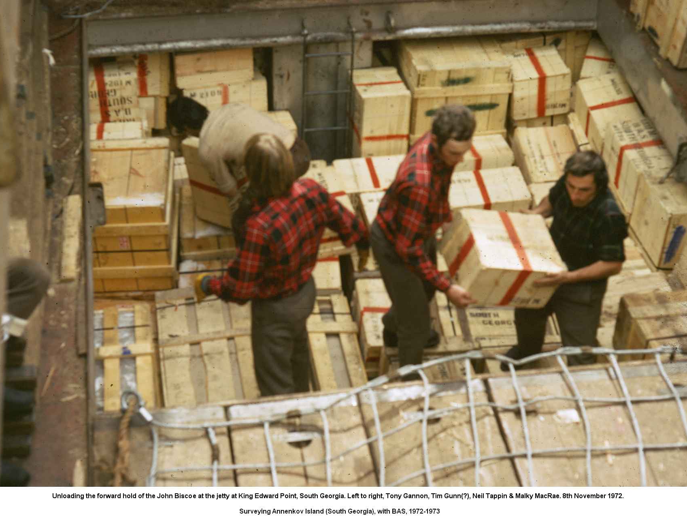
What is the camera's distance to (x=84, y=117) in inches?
233

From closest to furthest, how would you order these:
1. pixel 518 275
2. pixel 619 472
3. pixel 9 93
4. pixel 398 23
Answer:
pixel 9 93
pixel 619 472
pixel 518 275
pixel 398 23

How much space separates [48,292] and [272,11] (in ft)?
14.8

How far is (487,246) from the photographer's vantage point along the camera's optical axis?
200 inches

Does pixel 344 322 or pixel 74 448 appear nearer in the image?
pixel 74 448

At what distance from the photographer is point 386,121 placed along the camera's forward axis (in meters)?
8.20

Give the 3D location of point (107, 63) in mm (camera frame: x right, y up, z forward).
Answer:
(-2259, 1860, 8077)

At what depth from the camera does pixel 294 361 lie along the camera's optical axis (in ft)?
18.5

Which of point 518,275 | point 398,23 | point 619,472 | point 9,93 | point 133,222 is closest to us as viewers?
point 9,93

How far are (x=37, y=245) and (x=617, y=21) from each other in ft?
20.9

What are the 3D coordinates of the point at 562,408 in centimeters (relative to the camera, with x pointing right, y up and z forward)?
(88, -61, 342)

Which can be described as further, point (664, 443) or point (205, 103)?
point (205, 103)

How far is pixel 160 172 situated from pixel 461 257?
2808 mm

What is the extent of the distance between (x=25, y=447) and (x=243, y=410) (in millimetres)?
826

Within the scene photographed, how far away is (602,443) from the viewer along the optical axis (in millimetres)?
3287

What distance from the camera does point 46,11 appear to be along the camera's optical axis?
7.19m

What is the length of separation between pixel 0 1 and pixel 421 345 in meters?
4.07

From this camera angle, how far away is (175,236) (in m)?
7.17

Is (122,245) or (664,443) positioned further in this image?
(122,245)

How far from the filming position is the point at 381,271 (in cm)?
548

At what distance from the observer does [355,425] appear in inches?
133

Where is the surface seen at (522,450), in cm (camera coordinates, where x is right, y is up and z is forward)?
(69, -74, 325)

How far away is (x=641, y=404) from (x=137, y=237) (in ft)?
14.4
